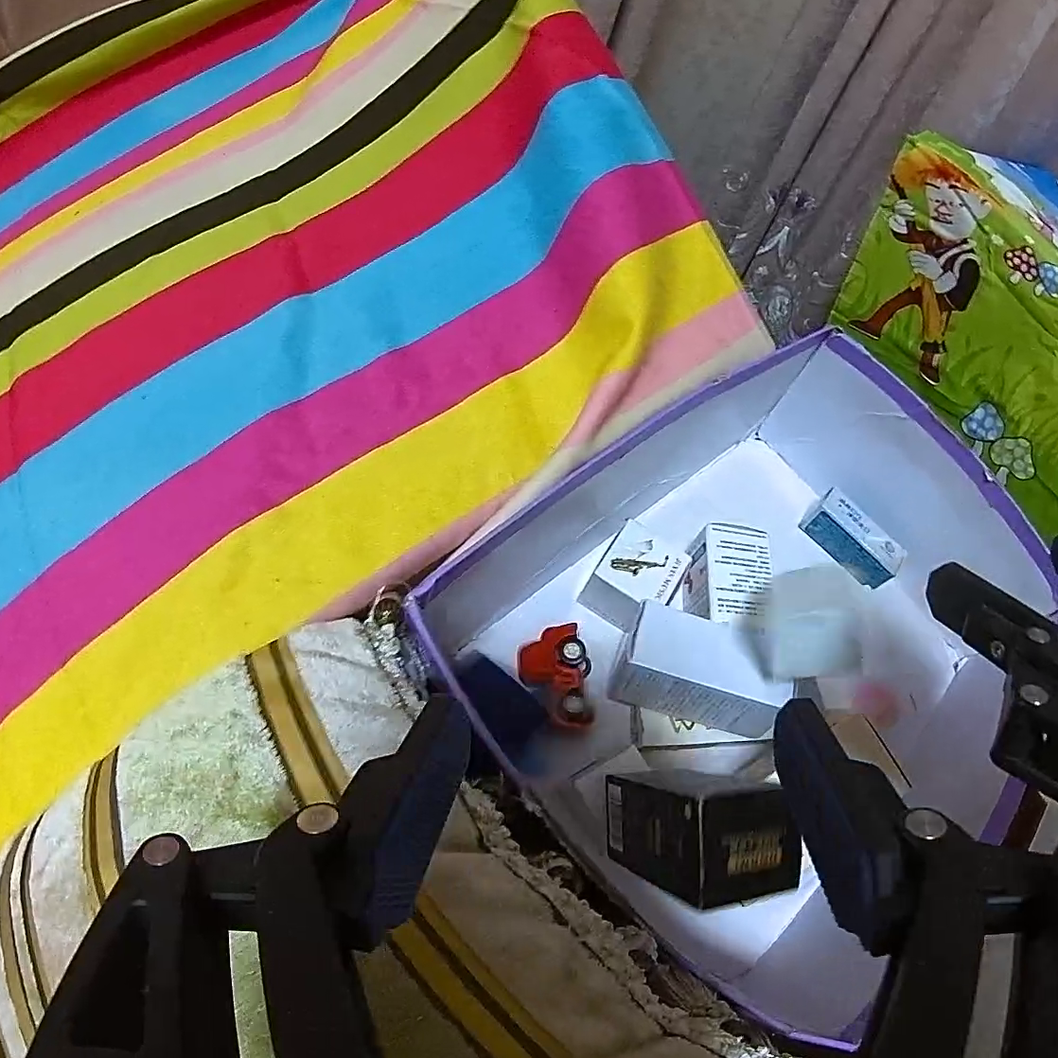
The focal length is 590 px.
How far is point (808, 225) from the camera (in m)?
0.85
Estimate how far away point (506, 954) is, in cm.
10.2
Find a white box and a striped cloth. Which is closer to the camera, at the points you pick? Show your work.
White box: pixel (636, 568), depth ≈ 29.2 cm
Striped cloth: pixel (268, 269), depth ≈ 23.8 cm
Comparison: 23.8 < 29.2
Closer: striped cloth
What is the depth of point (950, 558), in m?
0.35
